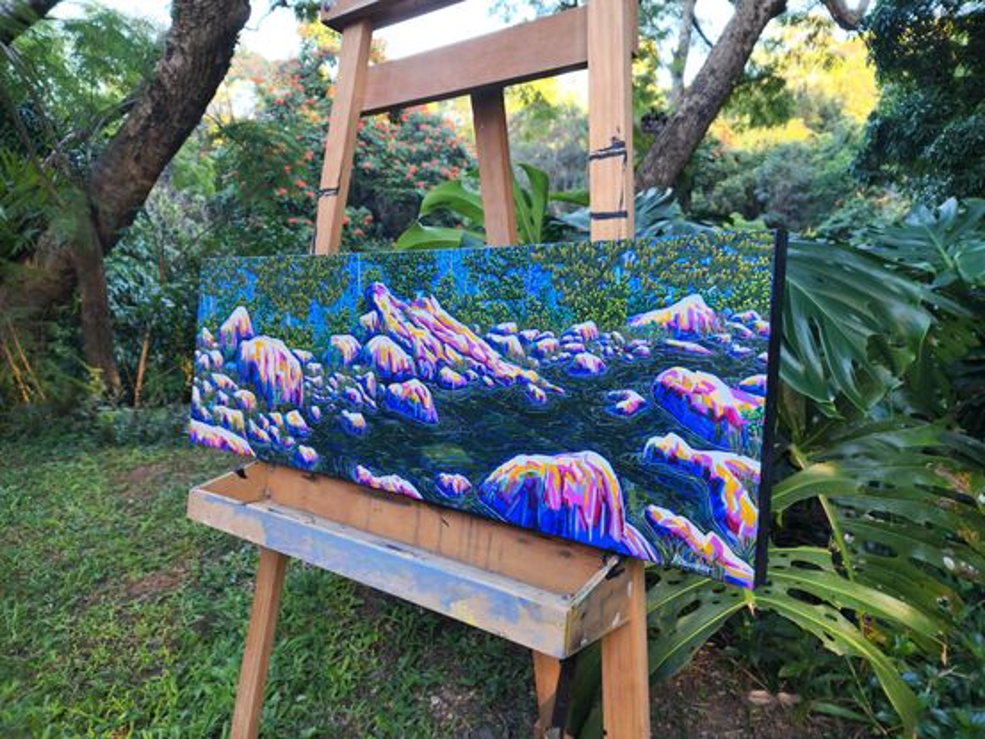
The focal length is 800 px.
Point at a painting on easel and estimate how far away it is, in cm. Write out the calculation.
Pixel: (517, 383)
Edges: (196, 351), (768, 410)
Size in the image = sqrt((768 - 196)^2 + (410 - 351)^2) = 575 px
Real size ≈ 69.3 cm
Depth = focal length * real size / size in the image = 800 * 69.3 / 575 = 96.4 cm
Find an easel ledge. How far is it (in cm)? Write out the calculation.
Pixel: (428, 556)
Edges: (196, 488), (624, 613)
Size in the image = sqrt((624 - 196)^2 + (613 - 488)^2) = 446 px
Real size ≈ 59.6 cm
Depth = focal length * real size / size in the image = 800 * 59.6 / 446 = 106.9 cm
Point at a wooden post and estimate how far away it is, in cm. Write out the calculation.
Pixel: (342, 136)
Edges: (325, 253), (360, 22)
Size in the image = sqrt((360 - 325)^2 + (253 - 22)^2) = 234 px
Real size ≈ 37.0 cm
Depth = focal length * real size / size in the image = 800 * 37.0 / 234 = 126.5 cm
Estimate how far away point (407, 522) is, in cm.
116.6
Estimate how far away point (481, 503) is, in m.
1.03
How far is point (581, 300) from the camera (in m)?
0.92
